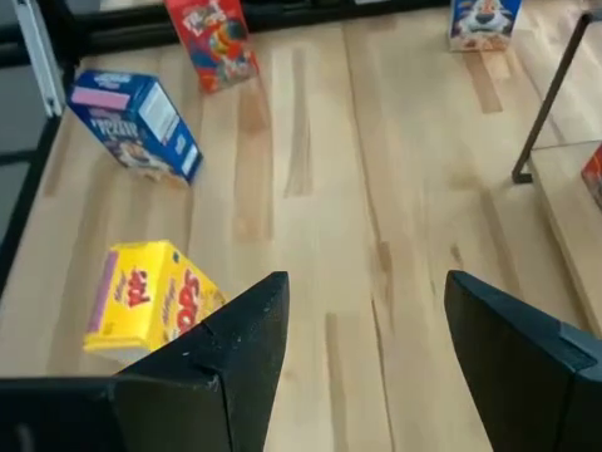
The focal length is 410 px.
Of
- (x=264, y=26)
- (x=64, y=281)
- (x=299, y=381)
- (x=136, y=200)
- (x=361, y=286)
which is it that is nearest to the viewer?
(x=299, y=381)

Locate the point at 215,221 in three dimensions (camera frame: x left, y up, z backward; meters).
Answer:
(0.087, 0.005, -0.432)

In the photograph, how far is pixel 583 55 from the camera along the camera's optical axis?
45.6cm

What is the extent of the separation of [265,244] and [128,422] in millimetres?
370

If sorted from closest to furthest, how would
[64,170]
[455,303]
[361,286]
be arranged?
1. [455,303]
2. [361,286]
3. [64,170]

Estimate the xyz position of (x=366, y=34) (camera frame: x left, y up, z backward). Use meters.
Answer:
(-0.089, 0.257, -0.539)

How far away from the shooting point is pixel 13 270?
1.457ft

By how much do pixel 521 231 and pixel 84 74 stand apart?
1.395 feet

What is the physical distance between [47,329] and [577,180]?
0.502 m

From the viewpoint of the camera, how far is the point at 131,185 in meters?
0.476

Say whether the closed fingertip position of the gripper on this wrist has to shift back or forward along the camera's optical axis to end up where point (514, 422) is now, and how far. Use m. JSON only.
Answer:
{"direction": "back", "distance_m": 0.037}

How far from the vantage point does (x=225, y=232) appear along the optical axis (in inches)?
16.65

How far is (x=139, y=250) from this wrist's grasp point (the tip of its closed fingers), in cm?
21.3

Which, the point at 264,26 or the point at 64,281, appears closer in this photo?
the point at 64,281

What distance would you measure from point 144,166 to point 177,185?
38 mm

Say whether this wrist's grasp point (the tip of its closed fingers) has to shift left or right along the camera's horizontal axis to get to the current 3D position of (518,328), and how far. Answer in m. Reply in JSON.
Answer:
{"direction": "right", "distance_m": 0.018}

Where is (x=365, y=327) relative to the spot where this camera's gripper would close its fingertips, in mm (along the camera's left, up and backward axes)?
(-35, -70, -242)

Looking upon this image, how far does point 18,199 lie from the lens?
494 mm

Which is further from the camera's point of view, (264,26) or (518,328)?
(264,26)

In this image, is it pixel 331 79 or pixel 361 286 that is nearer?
pixel 361 286

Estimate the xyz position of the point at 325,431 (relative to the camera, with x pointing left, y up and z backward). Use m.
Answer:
(-0.020, -0.160, -0.317)

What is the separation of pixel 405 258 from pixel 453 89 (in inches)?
8.94

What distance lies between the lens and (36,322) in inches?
16.15

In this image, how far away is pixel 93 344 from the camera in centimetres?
25.8

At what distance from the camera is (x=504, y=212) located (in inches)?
14.87

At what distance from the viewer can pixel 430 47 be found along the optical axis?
0.506 meters

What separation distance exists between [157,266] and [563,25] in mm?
556
